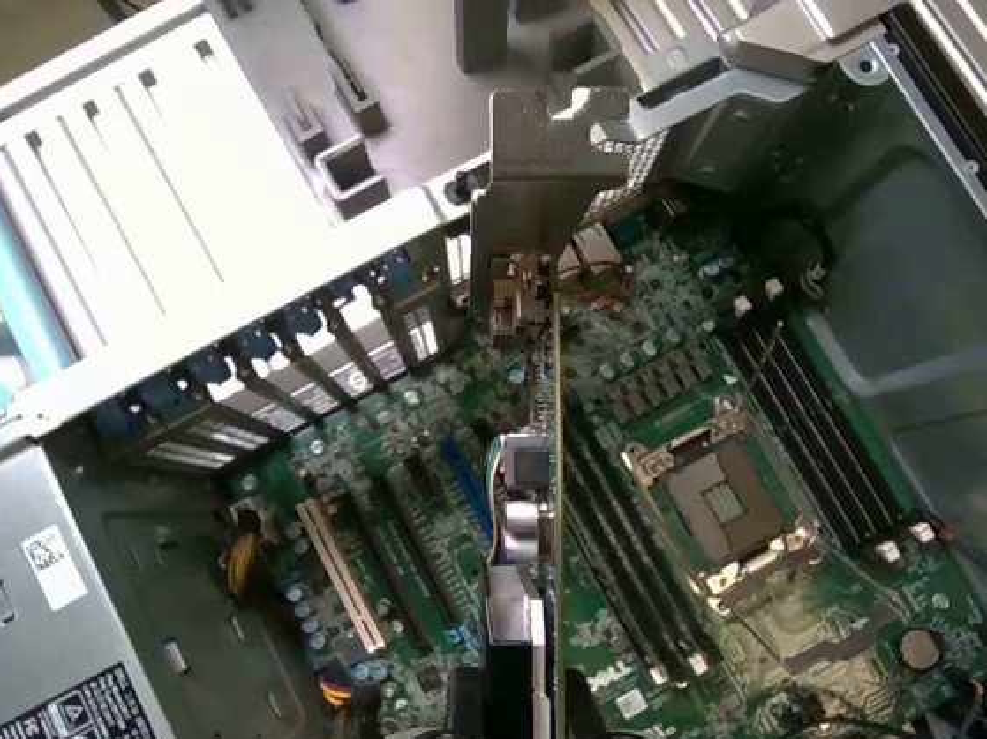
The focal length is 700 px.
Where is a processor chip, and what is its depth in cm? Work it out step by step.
Pixel: (721, 498)
Opposite edges: (700, 457), (753, 551)
Apparent size = sqrt((753 - 700)^2 + (551 - 457)^2) = 108 px
Physical size: about 5.7 cm
Distance from the camera = focal length * physical size / apparent size = 700 * 5.7 / 108 = 36.9 cm
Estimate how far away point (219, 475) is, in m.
0.38
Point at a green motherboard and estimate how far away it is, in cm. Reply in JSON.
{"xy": [698, 440], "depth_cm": 37.7}
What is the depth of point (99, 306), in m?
0.42
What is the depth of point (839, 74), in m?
0.25
